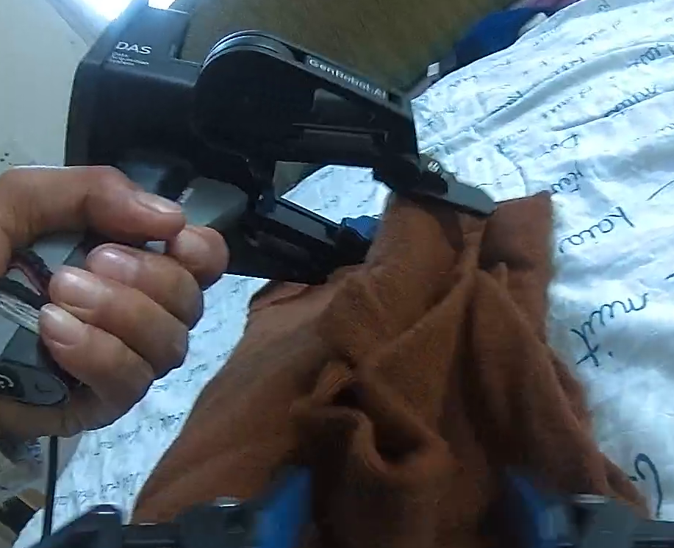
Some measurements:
**I'd like to know how much farther pixel [1, 75] is than pixel [450, 100] from where the camera is.**
approx. 52.7 centimeters

**I'd like to know how much farther pixel [447, 46] is than pixel [575, 369] from where the camera is.**
approx. 123.0 centimeters

**I'd like to know how much farther pixel [134, 492] is than pixel [106, 312] from where the camera is.**
approx. 24.6 centimeters

**Estimate the true distance between pixel [575, 369] and pixel [450, 100].**
approx. 44.6 centimeters

